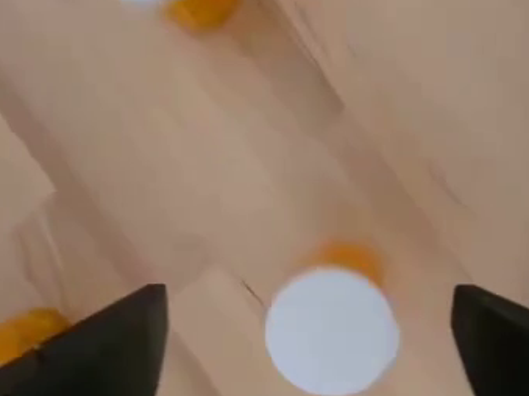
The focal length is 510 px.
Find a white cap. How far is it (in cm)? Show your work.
Position in the image: (331, 331)
Edges: (285, 287), (377, 378)
Size in the image = √((377 - 285)² + (378 - 287)²) = 129 px
Actual size ≈ 4.4 cm
Depth = focal length × actual size / size in the image = 510 × 4.4 / 129 = 17.4 cm
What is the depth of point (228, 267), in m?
0.246
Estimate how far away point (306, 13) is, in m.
0.222
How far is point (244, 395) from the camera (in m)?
0.253
